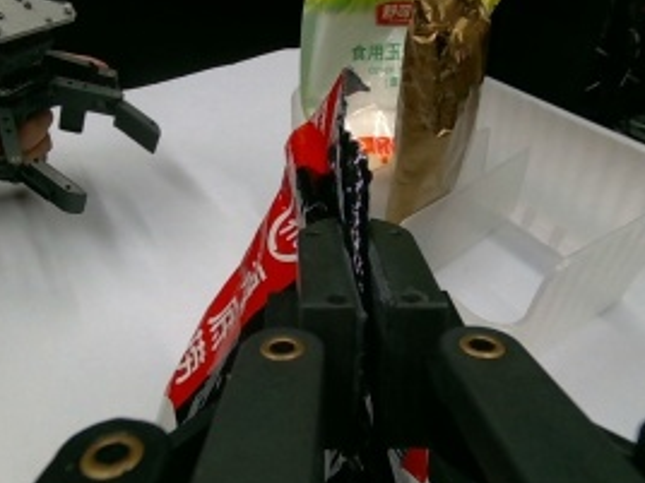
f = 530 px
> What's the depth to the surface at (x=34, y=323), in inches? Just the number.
13.1
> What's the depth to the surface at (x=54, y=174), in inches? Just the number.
12.9
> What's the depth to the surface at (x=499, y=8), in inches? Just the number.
64.3
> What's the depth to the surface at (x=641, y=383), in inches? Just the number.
11.4
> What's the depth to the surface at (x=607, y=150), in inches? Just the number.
12.3
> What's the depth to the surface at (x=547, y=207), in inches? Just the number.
14.4
